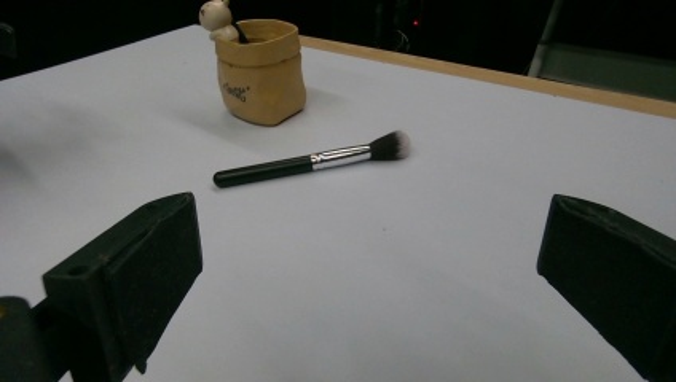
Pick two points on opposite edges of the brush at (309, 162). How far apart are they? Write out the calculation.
True span ~ 14.8 cm
Edge pixels: (214, 181), (408, 143)
Apparent span = sqrt((408 - 214)**2 + (181 - 143)**2) = 198 px
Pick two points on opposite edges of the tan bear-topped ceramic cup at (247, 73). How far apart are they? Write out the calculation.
True span ~ 7.6 cm
Edge pixels: (218, 77), (300, 67)
Apparent span = sqrt((300 - 218)**2 + (77 - 67)**2) = 83 px
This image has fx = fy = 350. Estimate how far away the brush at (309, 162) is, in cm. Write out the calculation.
Distance from the camera = focal length * true span / apparent span = 350 * 14.8 / 198 = 26.2 cm
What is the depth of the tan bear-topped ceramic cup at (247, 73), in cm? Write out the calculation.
Distance from the camera = focal length * true span / apparent span = 350 * 7.6 / 83 = 32.0 cm
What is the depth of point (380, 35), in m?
1.668
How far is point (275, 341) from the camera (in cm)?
16.5
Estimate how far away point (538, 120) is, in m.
0.313
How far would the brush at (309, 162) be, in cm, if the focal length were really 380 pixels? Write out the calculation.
Distance from the camera = focal length * true span / apparent span = 380 * 14.8 / 198 = 28.4 cm
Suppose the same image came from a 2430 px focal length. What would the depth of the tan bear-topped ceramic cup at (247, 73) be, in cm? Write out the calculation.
Distance from the camera = focal length * true span / apparent span = 2430 * 7.6 / 83 = 222.5 cm
